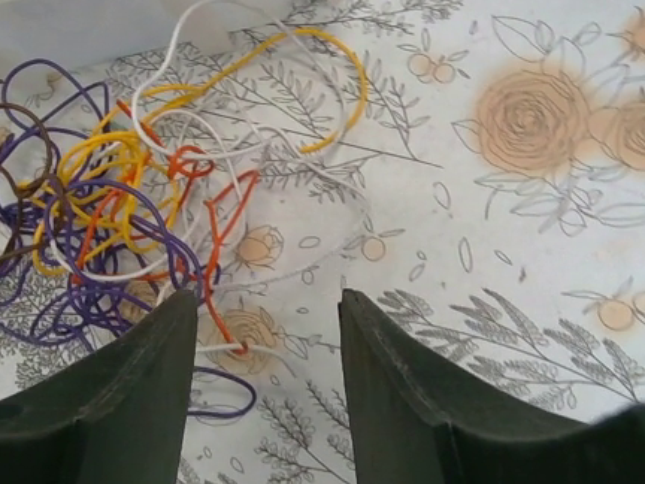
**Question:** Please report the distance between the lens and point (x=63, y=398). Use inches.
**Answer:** 3.1

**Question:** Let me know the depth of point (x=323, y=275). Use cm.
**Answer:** 23.5

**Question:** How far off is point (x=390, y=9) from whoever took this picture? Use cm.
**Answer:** 24.4

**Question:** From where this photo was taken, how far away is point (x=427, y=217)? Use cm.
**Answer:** 23.2

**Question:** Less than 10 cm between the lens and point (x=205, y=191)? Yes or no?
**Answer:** No

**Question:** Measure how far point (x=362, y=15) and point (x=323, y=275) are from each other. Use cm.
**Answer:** 11.0

